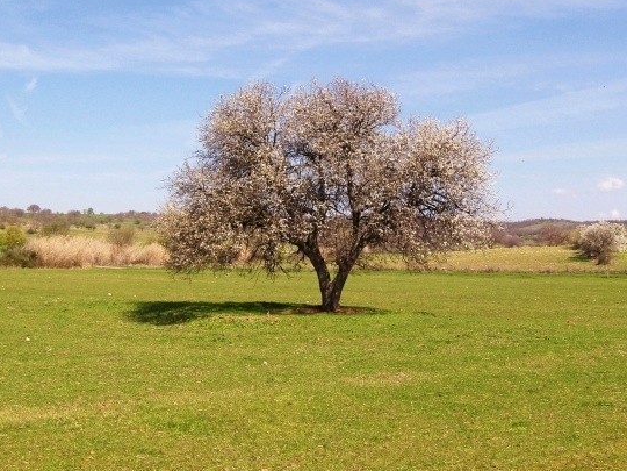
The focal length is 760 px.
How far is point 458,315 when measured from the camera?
127 ft

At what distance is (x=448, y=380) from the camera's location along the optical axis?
2063 cm

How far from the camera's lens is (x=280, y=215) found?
33695mm

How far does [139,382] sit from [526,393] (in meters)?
9.93

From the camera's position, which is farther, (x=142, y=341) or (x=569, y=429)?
(x=142, y=341)

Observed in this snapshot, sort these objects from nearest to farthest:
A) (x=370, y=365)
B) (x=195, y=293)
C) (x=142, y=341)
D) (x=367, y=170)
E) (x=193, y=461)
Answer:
(x=193, y=461) < (x=370, y=365) < (x=142, y=341) < (x=367, y=170) < (x=195, y=293)

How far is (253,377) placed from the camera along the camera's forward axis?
21.3 metres

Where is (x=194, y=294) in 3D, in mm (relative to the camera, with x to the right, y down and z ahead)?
(-8537, 4231, 54843)

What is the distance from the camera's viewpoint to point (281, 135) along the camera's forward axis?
35.2 m

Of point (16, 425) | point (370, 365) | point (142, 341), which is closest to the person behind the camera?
point (16, 425)

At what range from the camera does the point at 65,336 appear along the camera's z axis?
29742 mm

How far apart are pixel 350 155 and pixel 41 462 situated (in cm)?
2353

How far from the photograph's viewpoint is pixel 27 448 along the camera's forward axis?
13.7 metres

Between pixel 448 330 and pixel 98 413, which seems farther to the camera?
pixel 448 330

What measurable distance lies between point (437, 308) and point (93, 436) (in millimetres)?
31558

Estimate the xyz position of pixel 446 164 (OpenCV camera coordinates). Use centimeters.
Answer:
(588, -314, 3381)

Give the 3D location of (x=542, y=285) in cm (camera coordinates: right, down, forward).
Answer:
(2035, 441, 6849)

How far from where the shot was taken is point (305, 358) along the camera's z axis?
24.8 m

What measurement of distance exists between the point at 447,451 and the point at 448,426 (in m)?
2.02

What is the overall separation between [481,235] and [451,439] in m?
20.7

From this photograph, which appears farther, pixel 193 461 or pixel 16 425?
pixel 16 425

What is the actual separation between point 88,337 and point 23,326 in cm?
467

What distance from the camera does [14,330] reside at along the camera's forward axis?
3102 centimetres
